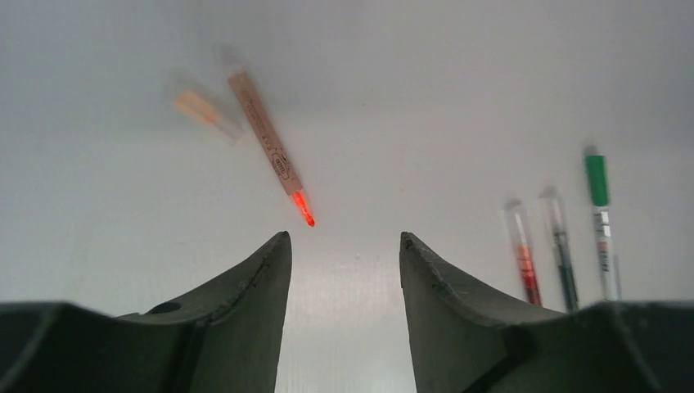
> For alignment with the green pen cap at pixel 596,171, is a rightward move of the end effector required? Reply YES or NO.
YES
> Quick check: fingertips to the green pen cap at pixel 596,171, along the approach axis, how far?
The green pen cap at pixel 596,171: 4.1 in.
